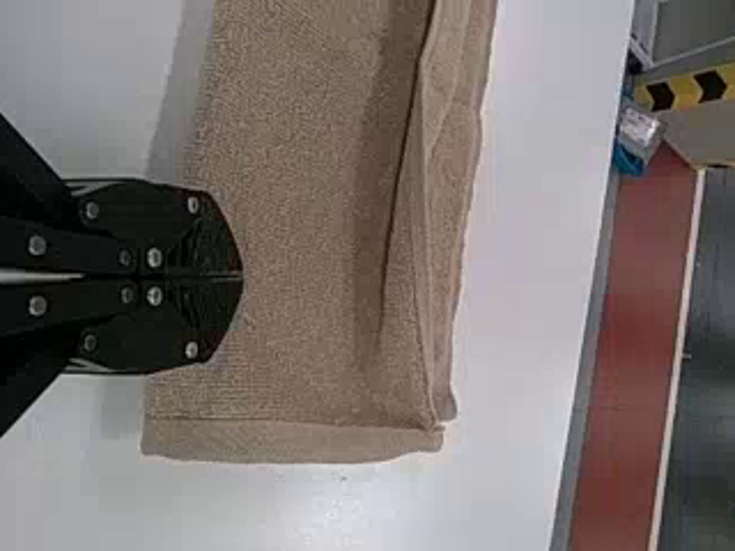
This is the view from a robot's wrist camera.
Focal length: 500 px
Prompt: Compute the depth of the surface at (646, 235) in camera coordinates. I need it in metres. No need to be exact. Number only.
Response: 2.2

Prompt: The surface at (166, 398) — depth? I need it in metres. No need to be exact. Number only.
Response: 0.2

Prompt: between the surface at (655, 414) and the surface at (729, 517) which is further from camera
Response: surface at (729, 517)

Prompt: Compute the depth of the surface at (582, 49) in camera coordinates. I need it in metres. No need to be exact. Number only.
Response: 0.4

Prompt: What distance is there between the surface at (655, 414) and the surface at (166, 398)? I need it in metres. No need to be exact. Number only.
Response: 2.7

Prompt: The surface at (393, 205) and the surface at (614, 317): which is further from the camera?
Response: surface at (614, 317)

